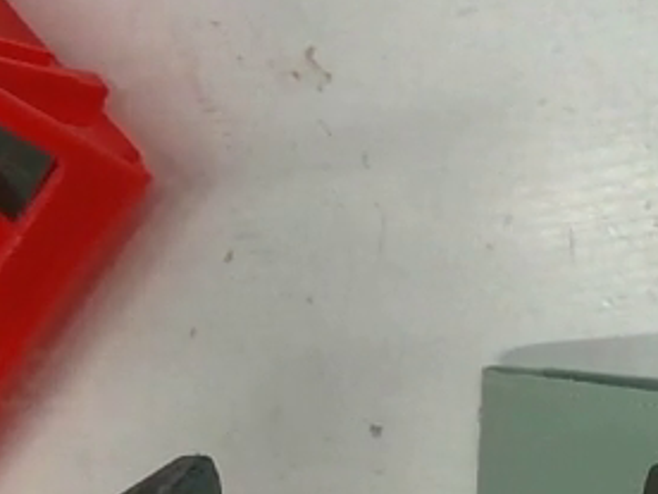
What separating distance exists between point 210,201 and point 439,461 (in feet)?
0.429

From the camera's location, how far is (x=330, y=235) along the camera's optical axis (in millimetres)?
369

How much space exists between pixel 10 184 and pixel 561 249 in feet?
0.766

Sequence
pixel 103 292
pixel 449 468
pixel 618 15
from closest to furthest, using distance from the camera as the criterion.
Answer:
pixel 618 15 < pixel 449 468 < pixel 103 292

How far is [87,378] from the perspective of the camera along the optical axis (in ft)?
1.415

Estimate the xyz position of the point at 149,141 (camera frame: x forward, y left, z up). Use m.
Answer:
(0.414, 0.068, 0.039)

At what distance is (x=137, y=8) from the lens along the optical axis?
416 millimetres

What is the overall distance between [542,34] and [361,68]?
6.6 cm

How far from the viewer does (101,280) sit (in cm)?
42.7

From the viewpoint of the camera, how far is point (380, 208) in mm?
359

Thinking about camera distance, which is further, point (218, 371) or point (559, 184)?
point (218, 371)

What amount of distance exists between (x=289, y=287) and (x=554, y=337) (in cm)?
10.2

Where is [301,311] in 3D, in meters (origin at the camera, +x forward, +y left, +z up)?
(0.376, 0.009, -0.024)

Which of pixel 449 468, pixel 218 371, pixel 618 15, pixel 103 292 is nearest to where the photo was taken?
pixel 618 15

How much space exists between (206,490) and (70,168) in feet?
0.829

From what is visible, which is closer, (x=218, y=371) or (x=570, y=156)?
(x=570, y=156)

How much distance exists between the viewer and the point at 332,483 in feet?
1.211

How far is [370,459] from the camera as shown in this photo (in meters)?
0.360

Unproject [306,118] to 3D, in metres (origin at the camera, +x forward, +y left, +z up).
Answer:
(0.375, 0.007, 0.045)

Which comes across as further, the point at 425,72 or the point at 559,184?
the point at 425,72

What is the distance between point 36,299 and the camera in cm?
40.5

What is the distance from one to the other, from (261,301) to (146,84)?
9.7 centimetres

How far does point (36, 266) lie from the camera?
398 millimetres
